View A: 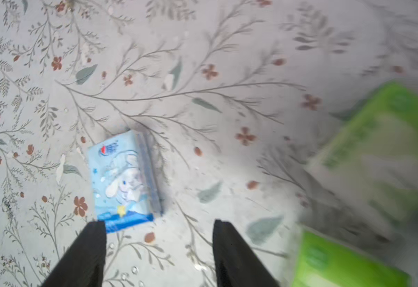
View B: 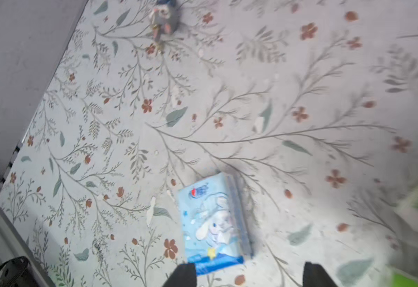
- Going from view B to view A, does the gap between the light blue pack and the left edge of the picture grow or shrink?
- shrink
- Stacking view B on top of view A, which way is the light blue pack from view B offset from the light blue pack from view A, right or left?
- right
